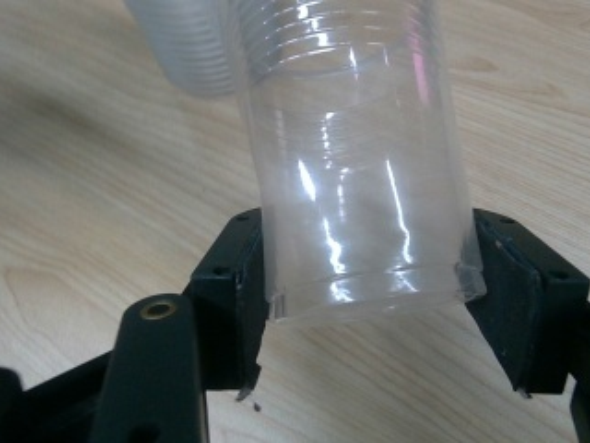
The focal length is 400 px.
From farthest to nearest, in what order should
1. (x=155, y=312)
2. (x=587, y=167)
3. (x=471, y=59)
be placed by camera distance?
(x=471, y=59)
(x=587, y=167)
(x=155, y=312)

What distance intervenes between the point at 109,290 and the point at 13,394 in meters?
0.136

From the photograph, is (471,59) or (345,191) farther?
(471,59)

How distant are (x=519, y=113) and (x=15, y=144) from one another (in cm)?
27.0

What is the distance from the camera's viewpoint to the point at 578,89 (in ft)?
0.659

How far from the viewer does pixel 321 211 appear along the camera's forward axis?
83 mm

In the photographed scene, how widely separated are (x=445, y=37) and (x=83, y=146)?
0.695ft

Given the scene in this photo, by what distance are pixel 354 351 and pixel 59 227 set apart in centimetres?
15.2

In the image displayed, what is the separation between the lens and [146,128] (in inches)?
8.81

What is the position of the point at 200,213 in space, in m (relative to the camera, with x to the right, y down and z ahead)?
(-0.045, -0.004, 0.197)

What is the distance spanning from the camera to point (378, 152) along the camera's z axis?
8.2cm

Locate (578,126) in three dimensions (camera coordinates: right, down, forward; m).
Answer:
(0.145, -0.049, 0.192)

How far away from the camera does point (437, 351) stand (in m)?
0.156

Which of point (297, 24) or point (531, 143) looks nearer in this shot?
point (297, 24)

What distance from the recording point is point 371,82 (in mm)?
82

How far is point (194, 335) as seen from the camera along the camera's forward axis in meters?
0.064

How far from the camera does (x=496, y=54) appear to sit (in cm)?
21.8
